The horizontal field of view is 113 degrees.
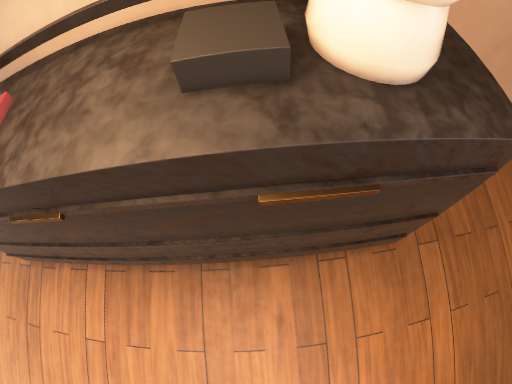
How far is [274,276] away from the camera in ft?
3.551

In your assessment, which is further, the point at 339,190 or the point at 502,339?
the point at 502,339

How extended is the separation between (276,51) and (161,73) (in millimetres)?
229

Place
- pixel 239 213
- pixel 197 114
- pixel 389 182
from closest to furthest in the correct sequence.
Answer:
1. pixel 197 114
2. pixel 389 182
3. pixel 239 213

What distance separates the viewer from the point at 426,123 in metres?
0.349

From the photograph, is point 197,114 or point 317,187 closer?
point 197,114

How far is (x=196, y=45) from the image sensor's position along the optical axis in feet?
1.157

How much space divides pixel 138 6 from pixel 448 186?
1010mm

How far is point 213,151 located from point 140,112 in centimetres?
16.4

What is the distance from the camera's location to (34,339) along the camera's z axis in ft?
3.128

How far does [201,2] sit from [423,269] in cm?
140.8

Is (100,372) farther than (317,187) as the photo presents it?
Yes

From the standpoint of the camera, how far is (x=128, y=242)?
0.728 m

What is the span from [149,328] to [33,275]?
890mm

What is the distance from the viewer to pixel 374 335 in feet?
3.056

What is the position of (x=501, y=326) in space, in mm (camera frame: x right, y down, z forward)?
(1337, 733, 822)

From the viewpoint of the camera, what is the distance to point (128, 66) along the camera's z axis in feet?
1.510

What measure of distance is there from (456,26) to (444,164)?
0.752m

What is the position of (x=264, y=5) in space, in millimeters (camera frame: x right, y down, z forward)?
(16, -350, 401)

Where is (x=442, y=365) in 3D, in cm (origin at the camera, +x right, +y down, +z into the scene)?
(88.6, 82.4, 81.3)

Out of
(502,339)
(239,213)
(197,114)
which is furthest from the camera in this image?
(502,339)

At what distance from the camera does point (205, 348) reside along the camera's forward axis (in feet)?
3.161

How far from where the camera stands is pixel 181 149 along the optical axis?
35.4cm
